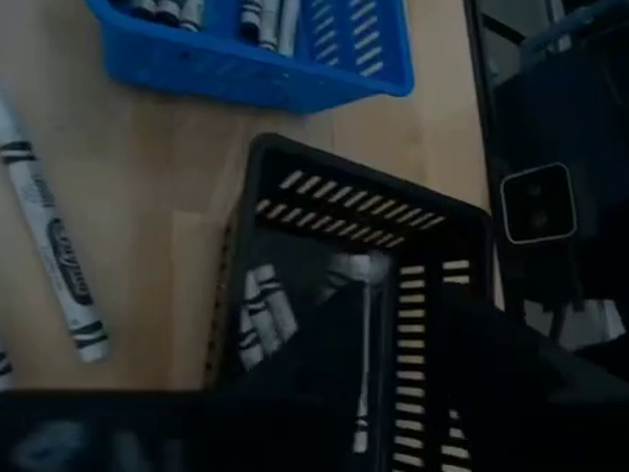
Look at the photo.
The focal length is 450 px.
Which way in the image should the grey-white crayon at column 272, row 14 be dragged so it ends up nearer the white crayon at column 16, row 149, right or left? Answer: left
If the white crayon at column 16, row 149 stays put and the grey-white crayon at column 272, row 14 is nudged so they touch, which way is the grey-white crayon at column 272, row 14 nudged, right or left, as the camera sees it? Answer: left
